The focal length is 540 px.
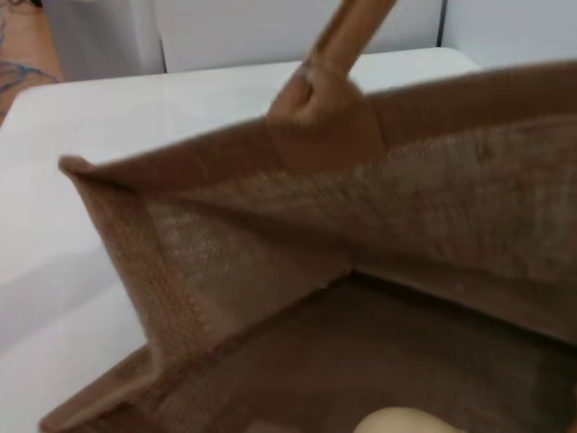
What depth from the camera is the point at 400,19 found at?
76.2 centimetres

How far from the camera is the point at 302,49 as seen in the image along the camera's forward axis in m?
0.756
